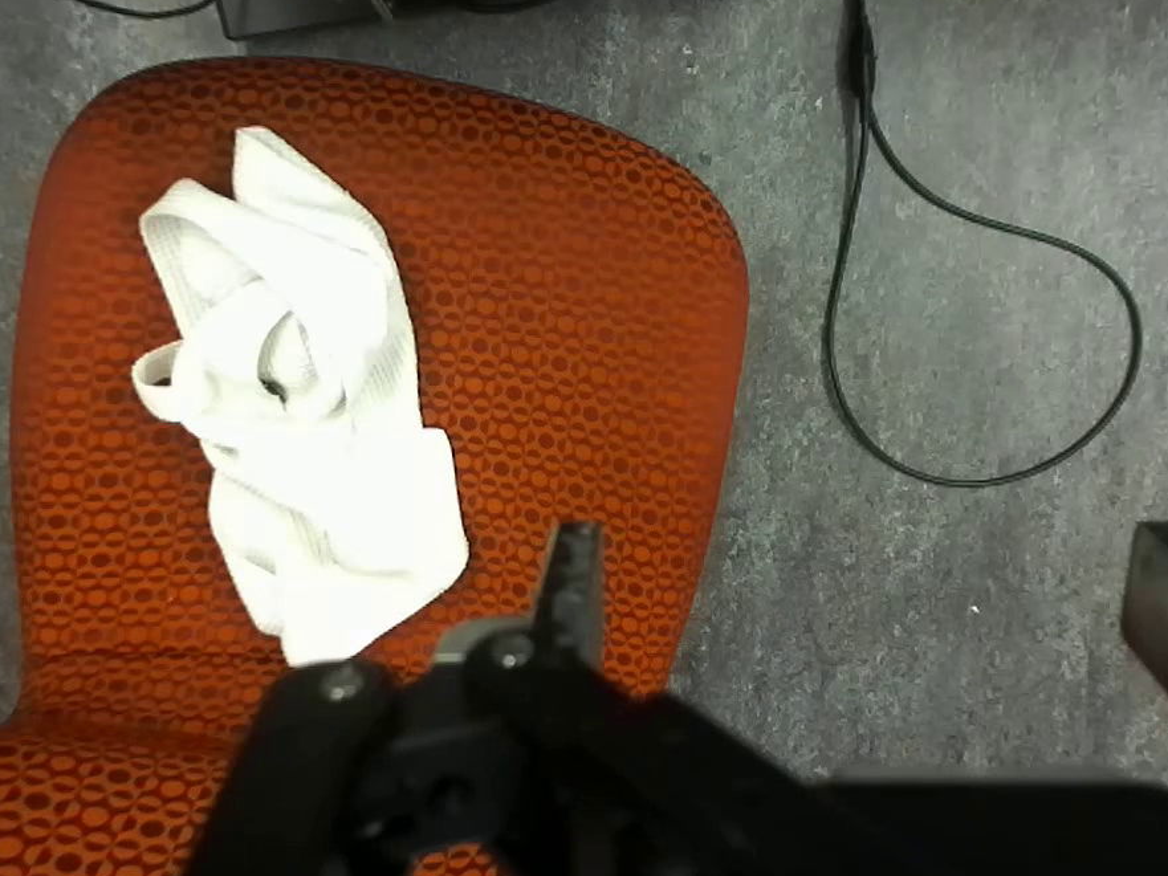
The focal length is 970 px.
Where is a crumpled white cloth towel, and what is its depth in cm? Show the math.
Pixel: (363, 493)
Edges: (195, 183), (412, 613)
Size in pixels = sqrt((412 - 195)**2 + (613 - 183)**2) = 482 px
True size ~ 32.5 cm
Depth = focal length * true size / size in pixels = 970 * 32.5 / 482 = 65.4 cm
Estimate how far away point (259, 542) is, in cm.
68.2
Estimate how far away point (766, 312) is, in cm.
121.8
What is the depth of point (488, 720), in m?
0.110
